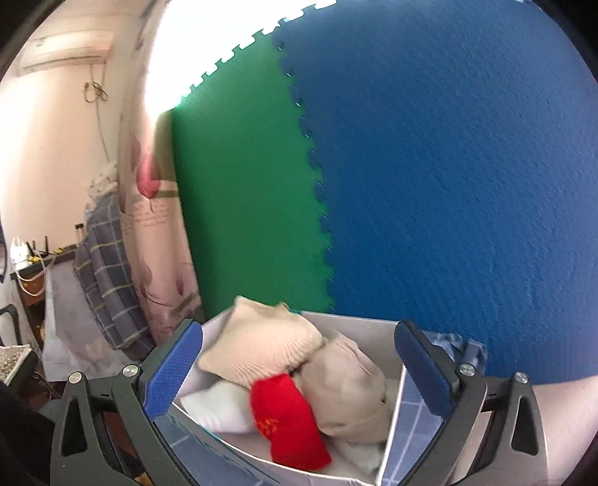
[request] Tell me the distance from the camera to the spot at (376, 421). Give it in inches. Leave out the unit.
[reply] 6.6
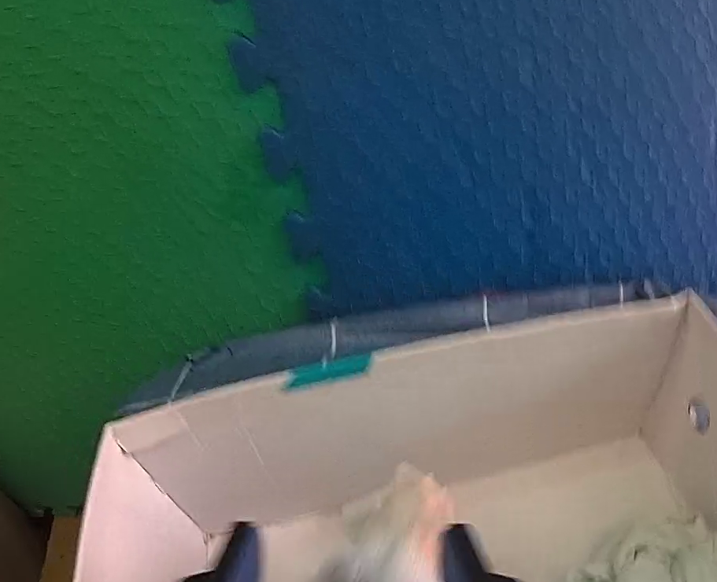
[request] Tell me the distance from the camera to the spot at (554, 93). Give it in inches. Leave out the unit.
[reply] 12.8
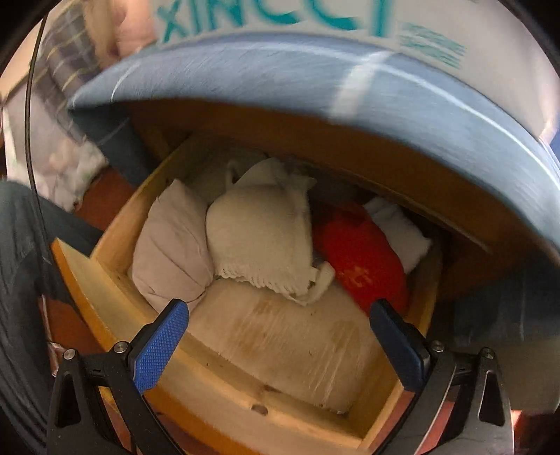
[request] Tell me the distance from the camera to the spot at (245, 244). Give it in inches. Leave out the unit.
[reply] 7.7
